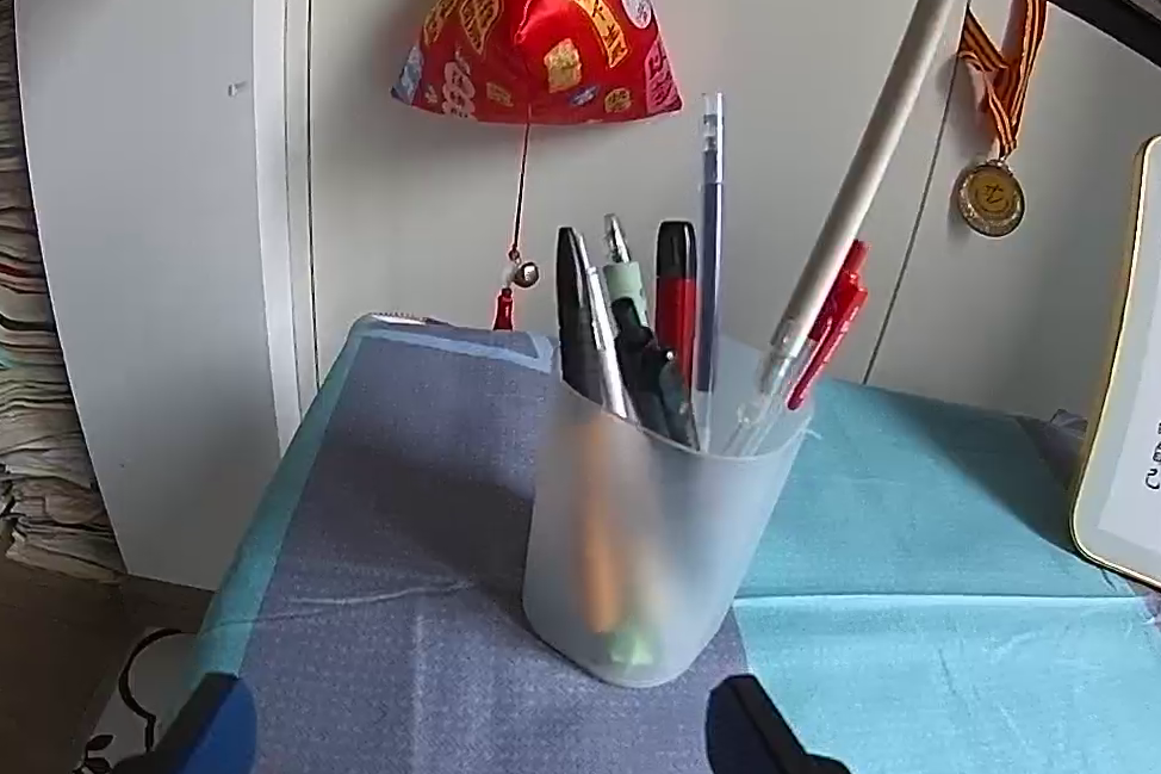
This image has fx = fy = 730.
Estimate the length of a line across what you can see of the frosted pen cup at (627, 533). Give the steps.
True span ≈ 6.7 cm
Endpoints: (532, 523), (756, 548)
Span in the image = sqrt((756 - 532)^2 + (548 - 523)^2) = 225 px
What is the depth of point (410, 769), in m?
0.200
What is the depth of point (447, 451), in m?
0.318
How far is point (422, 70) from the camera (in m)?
0.453
